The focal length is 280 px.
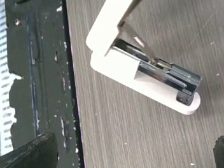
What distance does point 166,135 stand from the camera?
28.5cm

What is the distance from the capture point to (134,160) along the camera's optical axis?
29.7 cm

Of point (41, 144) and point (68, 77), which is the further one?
point (68, 77)

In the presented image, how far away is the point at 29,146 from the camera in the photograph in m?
0.12

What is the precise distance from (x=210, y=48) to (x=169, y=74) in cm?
8.2

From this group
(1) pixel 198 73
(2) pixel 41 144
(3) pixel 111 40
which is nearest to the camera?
(2) pixel 41 144

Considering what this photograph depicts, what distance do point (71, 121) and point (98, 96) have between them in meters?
0.05

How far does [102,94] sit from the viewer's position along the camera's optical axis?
0.34m

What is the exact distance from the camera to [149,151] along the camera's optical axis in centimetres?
29.0

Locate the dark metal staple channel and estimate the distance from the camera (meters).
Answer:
(163, 69), 0.229 meters

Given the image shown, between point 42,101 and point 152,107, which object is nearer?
point 152,107

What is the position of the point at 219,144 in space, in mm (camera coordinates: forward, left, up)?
(136, -56, -31)

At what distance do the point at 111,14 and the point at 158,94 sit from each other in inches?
2.99

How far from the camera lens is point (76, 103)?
0.35m

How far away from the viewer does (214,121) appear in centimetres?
26.4

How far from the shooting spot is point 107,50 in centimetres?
22.8

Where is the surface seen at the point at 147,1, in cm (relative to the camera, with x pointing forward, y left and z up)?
(33.2, -4.3, 9.7)
